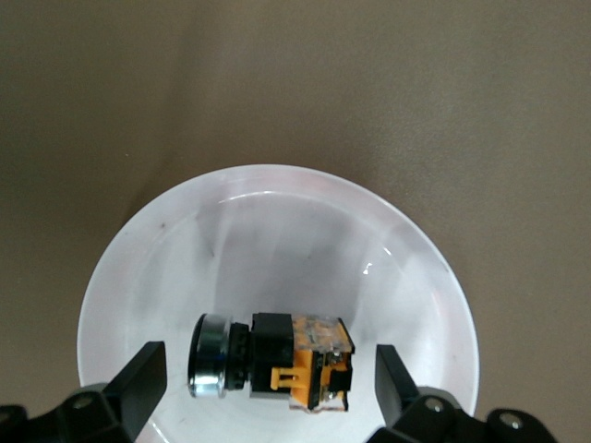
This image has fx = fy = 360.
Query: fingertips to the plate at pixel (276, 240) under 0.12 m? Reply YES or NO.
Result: YES
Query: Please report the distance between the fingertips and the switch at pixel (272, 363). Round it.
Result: 2 cm
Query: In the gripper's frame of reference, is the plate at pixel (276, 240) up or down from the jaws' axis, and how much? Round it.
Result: up by 5 cm
